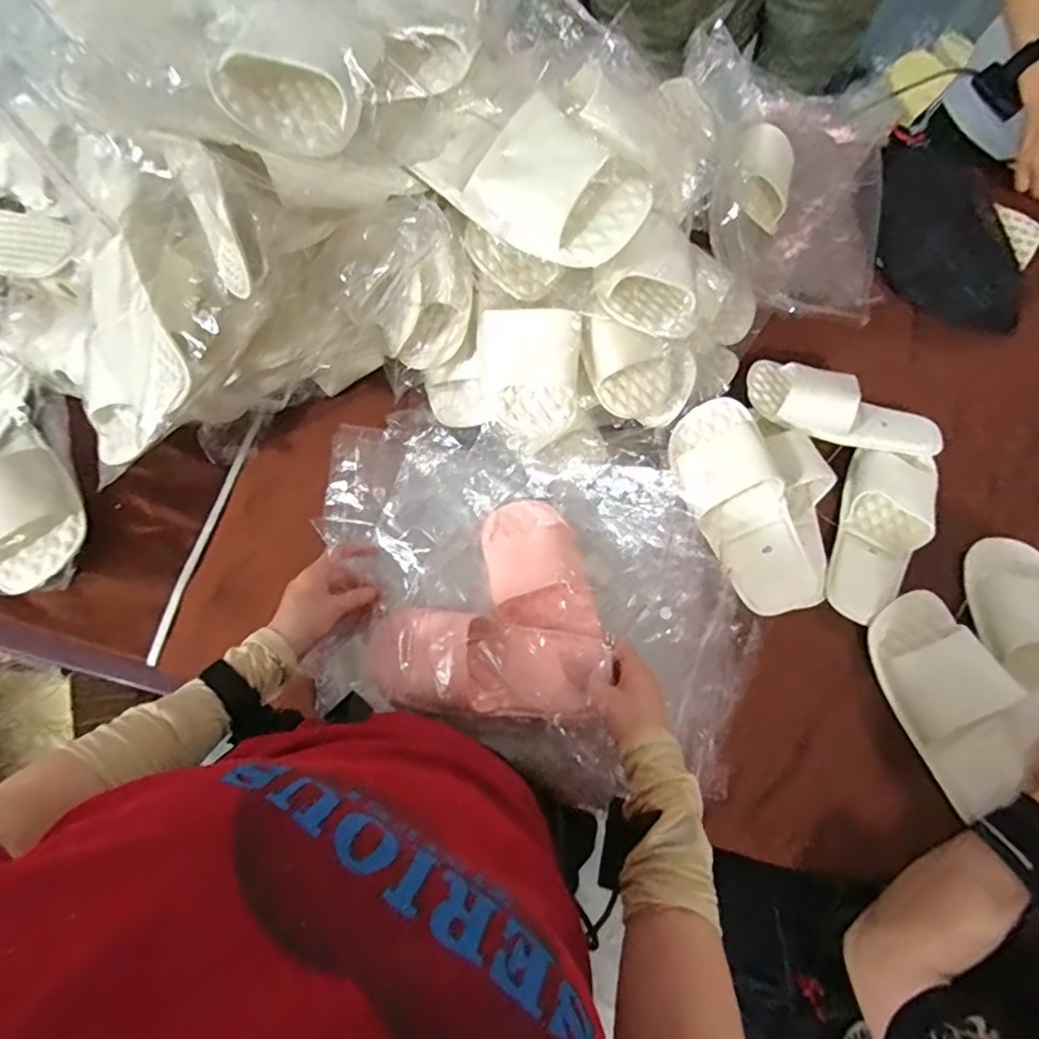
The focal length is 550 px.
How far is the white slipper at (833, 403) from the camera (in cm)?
64.3
